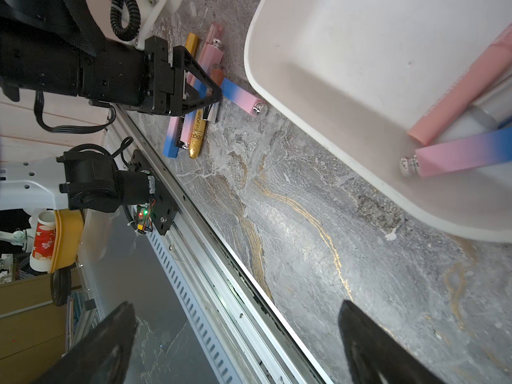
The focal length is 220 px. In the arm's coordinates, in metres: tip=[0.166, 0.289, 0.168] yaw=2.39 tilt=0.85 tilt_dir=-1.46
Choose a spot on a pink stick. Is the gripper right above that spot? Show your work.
Pink stick: pixel (464, 87)
Going straight down, the gripper lands at: (343, 253)
Offset right in the image ≈ 0.085 m
Offset up in the image ≈ 0.120 m
Image right, in the arm's axes = (cos(yaw), sin(yaw)) = (cos(2.39), sin(2.39)) = (-0.731, 0.683)
Image up, in the arm's axes = (-sin(yaw), cos(yaw)) = (-0.683, -0.731)
Move = offset right × image right + offset up × image up = 0.085 × (-0.731, 0.683) + 0.120 × (-0.683, -0.731) = (-0.144, -0.030) m
Target = tip + move = (0.166, 0.289) + (-0.144, -0.030) = (0.022, 0.259) m
Length of the move = √((-0.144)² + (-0.030)²) = 0.147 m
Lined up (within 0.02 m)? 0.147 ≥ 0.02, so no
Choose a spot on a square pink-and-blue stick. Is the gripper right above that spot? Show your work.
Square pink-and-blue stick: pixel (490, 149)
Going straight down, the gripper lands at: (343, 253)
Offset right in the image ≈ 0.095 m
Offset up in the image ≈ 0.078 m
Image right, in the arm's axes = (cos(yaw), sin(yaw)) = (cos(2.39), sin(2.39)) = (-0.731, 0.683)
Image up, in the arm's axes = (-sin(yaw), cos(yaw)) = (-0.683, -0.731)
Move = offset right × image right + offset up × image up = 0.095 × (-0.731, 0.683) + 0.078 × (-0.683, -0.731) = (-0.123, 0.008) m
Target = tip + move = (0.166, 0.289) + (-0.123, 0.008) = (0.043, 0.297) m
Length of the move = √((-0.123)² + 0.008²) = 0.123 m
Lined up (within 0.02 m)? 0.123 ≥ 0.02, so no
